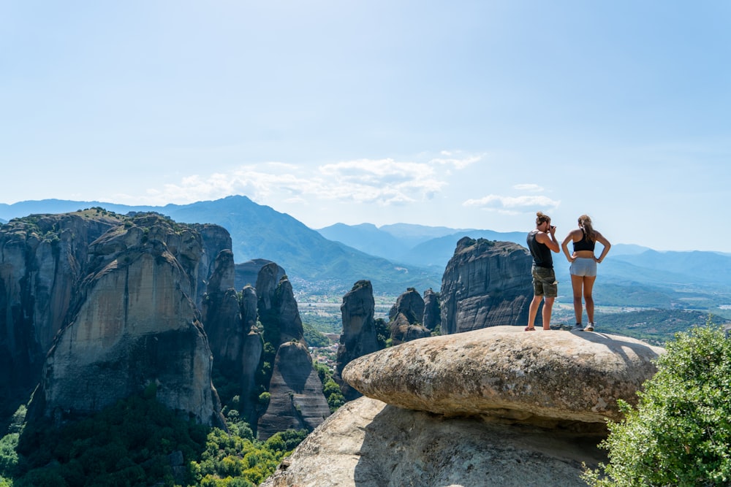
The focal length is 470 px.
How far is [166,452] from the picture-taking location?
123 ft

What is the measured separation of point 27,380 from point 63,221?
23.6 m

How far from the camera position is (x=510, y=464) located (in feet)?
26.8

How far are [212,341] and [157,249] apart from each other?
20320 millimetres

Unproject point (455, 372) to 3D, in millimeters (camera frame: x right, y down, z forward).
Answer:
(1754, 2520, 9133)

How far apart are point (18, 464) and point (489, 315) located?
5812 centimetres

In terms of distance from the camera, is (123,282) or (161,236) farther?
(161,236)

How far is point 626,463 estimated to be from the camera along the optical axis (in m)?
6.67

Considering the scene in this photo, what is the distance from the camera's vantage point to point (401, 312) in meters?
72.8

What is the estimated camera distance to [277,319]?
6875 cm

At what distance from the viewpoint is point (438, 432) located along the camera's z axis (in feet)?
32.4

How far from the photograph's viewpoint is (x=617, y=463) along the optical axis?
6781 mm

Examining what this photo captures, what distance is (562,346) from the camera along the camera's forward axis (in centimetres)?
820

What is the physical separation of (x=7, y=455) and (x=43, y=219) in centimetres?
4016

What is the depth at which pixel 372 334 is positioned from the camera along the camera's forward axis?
2630 inches

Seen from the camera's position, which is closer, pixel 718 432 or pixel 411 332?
pixel 718 432

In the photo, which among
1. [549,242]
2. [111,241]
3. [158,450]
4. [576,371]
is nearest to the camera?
[576,371]

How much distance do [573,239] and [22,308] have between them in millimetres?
66044

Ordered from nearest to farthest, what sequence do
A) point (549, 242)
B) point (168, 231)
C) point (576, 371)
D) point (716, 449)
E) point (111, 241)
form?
point (716, 449), point (576, 371), point (549, 242), point (111, 241), point (168, 231)

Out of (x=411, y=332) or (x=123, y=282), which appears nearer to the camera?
(x=123, y=282)

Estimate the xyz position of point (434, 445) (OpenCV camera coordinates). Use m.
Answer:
(1.42, 4.17, 9.59)

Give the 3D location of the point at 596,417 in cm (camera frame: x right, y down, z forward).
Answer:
(391, 294, 788)

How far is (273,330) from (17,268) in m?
32.4
